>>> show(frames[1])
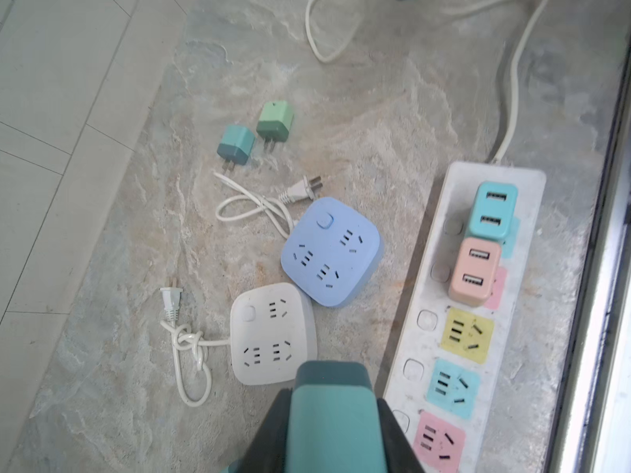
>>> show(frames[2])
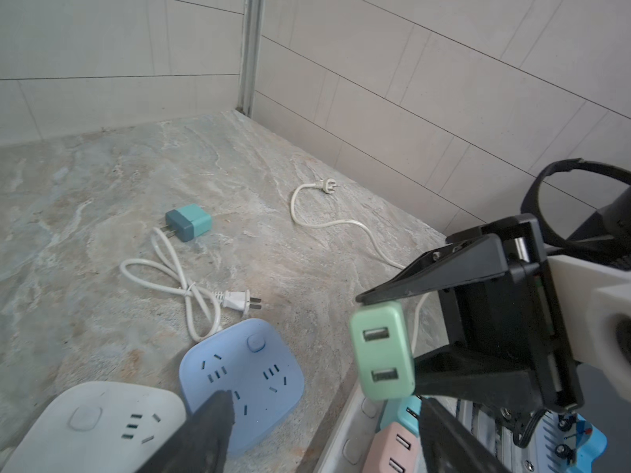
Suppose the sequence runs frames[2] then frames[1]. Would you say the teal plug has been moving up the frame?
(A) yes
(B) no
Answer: A
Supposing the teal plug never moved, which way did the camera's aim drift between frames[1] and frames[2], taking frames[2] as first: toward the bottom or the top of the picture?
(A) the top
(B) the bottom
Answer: B
